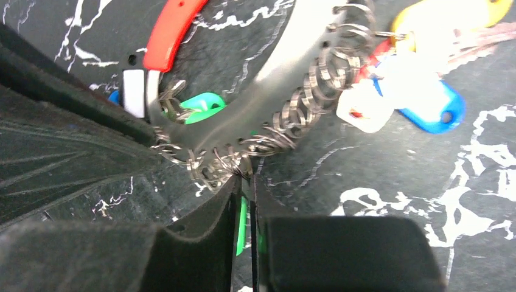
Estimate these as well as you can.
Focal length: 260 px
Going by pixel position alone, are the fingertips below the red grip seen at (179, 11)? Yes.
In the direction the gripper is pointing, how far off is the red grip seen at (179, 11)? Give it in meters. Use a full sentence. Projected onto the approach axis, the distance from the fingertips to the red grip seen at (179, 11) comes to 0.068 m.
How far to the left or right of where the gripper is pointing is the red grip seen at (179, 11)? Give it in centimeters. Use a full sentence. Measured sideways from the fingers, the position of the red grip seen at (179, 11) is 3.4 cm to the left.
